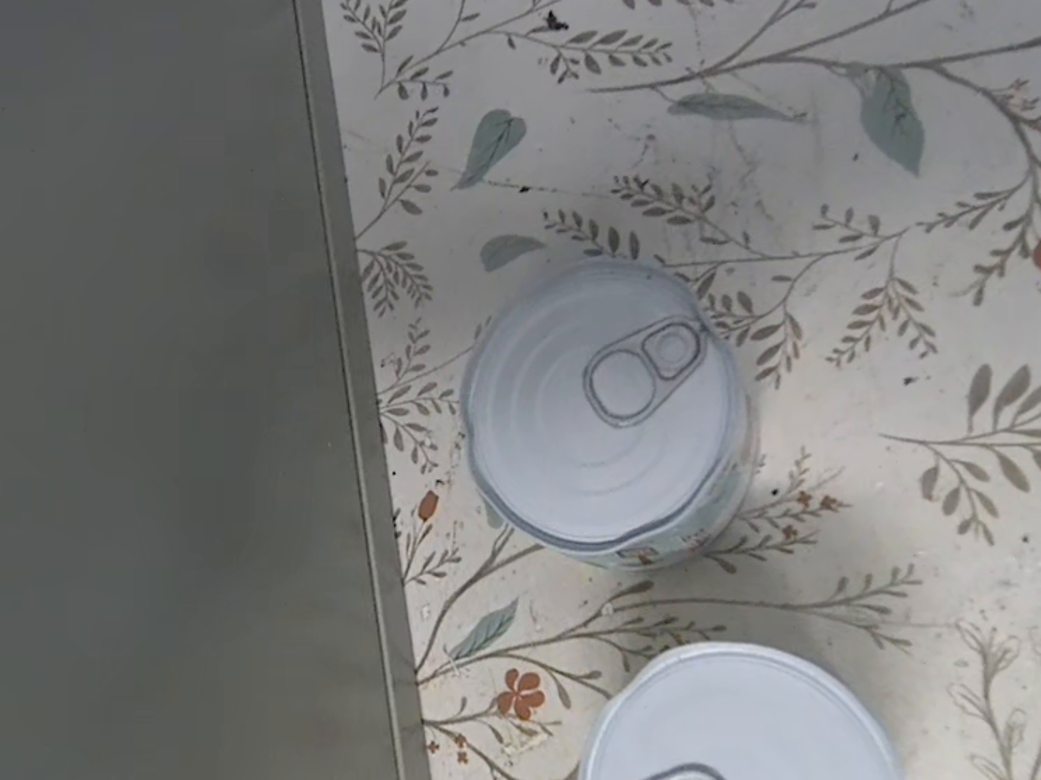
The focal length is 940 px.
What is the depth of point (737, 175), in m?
0.31
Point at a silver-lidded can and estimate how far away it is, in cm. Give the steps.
Position in the image: (609, 415)
Edge pixels: (486, 498), (730, 351)
Span in the image = sqrt((730 - 486)^2 + (498 - 351)^2) = 285 px
True span: about 7.3 cm
Depth = focal length * true span / span in the image = 940 * 7.3 / 285 = 24.1 cm
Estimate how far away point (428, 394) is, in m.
0.34
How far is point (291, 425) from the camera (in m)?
0.29
